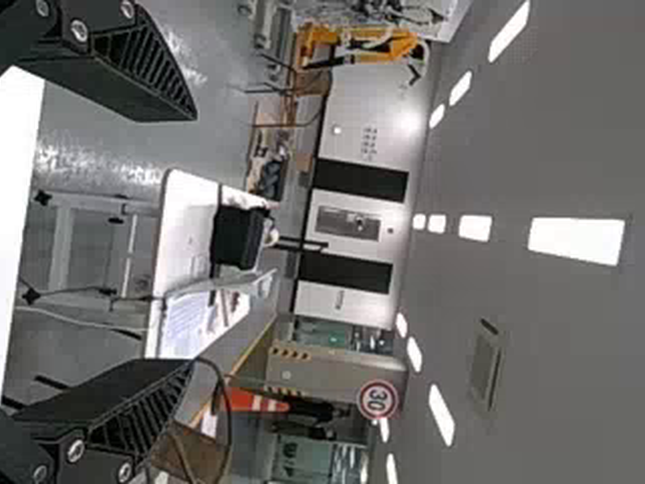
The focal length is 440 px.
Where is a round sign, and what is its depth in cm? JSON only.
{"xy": [377, 394], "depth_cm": 516.5}
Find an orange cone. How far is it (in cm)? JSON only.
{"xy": [246, 402], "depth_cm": 480.8}
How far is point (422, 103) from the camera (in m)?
8.523
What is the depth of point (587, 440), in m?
2.509
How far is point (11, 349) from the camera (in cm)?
164.9
